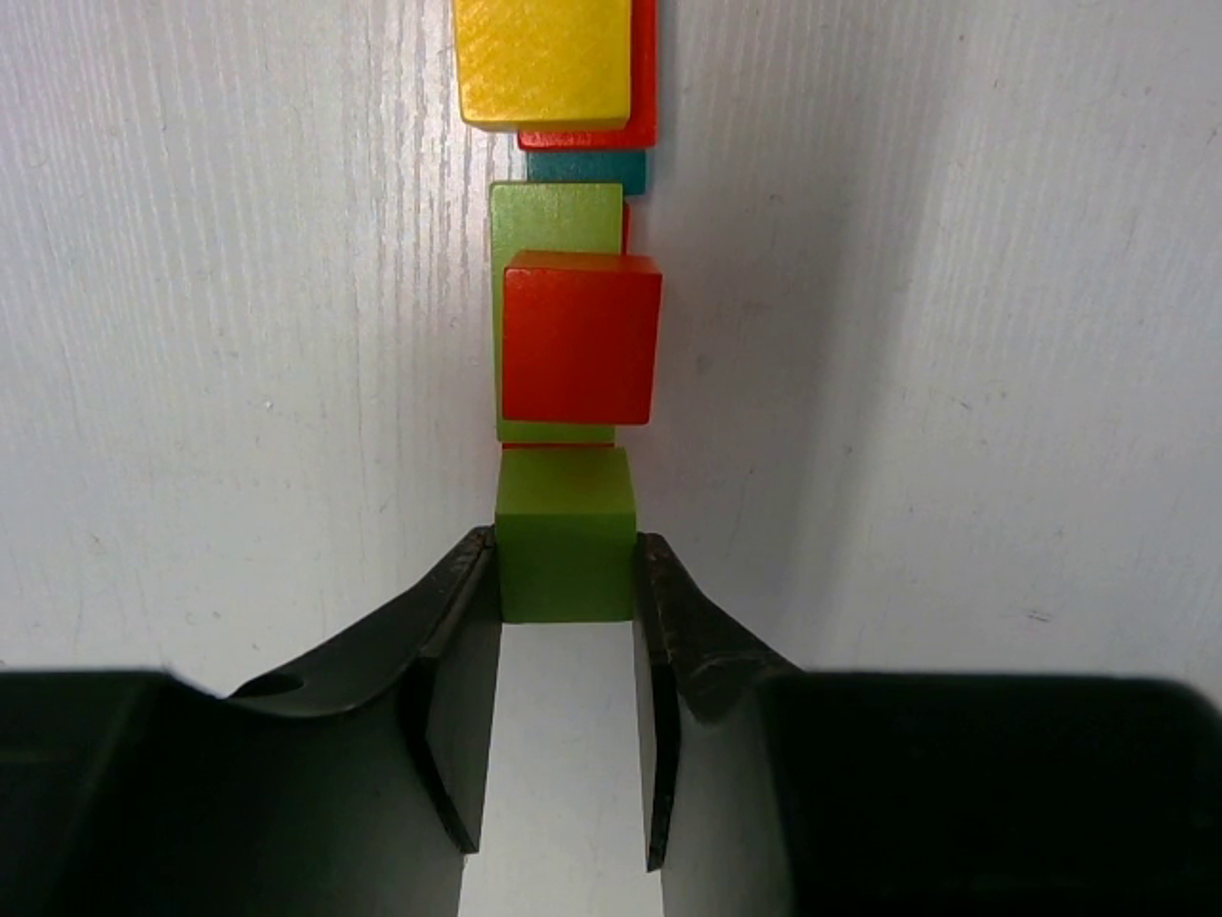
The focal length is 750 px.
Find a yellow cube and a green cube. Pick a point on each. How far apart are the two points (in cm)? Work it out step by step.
Yellow cube: pixel (545, 65), depth ~ 10.4 cm
Green cube: pixel (566, 507), depth ~ 13.5 cm
Difference in the image plane ~ 6.3 cm
Depth difference = 13.5 - 10.4 = 3.1 cm
Distance = sqrt(difference in the image plane**2 + depth difference**2) = sqrt(6.3**2 + 3.1**2) = 7.0 cm
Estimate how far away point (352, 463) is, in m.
0.193
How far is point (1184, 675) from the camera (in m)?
0.215
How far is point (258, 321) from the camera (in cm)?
17.9
